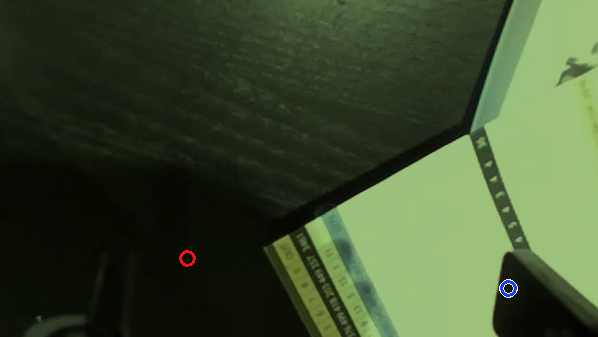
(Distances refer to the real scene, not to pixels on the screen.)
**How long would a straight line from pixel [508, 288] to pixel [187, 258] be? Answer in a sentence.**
As the crow flies, pixel [508, 288] to pixel [187, 258] is 12.8 centimeters.

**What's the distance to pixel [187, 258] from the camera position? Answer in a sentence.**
Looking through the camera, pixel [187, 258] is about 25.3 centimeters away.

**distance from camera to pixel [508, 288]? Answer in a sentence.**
From where the picture was taken, pixel [508, 288] is about 16.2 centimeters away.

